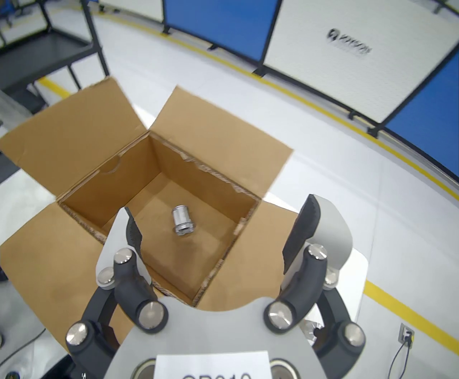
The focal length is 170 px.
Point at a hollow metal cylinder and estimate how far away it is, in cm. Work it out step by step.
Pixel: (184, 224)
Endpoints: (177, 206), (186, 233)
Span in pixels = √((186 - 177)² + (233 - 206)²) = 28 px
True span ≈ 7.0 cm
Distance from the camera = focal length × true span / span in pixels = 170 × 7.0 / 28 = 42.5 cm
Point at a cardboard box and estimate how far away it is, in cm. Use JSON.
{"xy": [88, 148], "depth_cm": 31.5}
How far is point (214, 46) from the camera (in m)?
2.18
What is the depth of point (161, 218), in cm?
45.9
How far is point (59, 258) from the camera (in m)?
0.25
